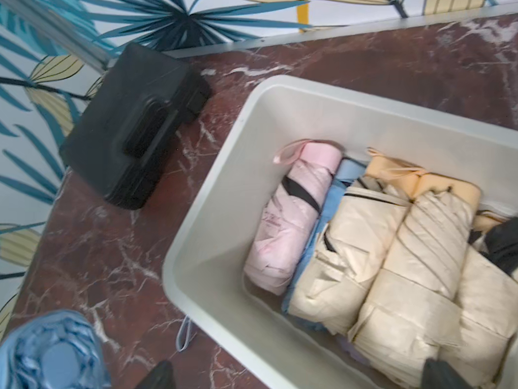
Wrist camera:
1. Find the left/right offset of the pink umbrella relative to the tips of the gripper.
left 0.4 inches
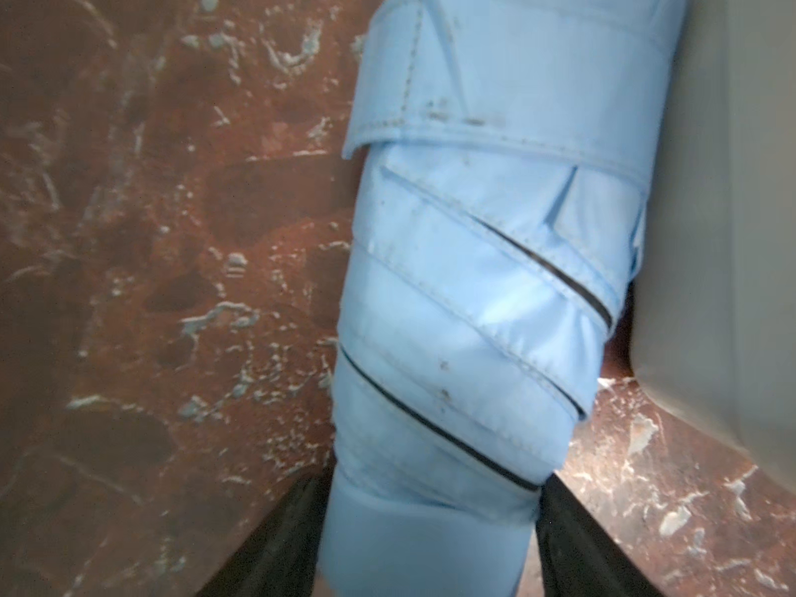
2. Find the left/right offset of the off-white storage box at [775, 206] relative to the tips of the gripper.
right 2.5 inches
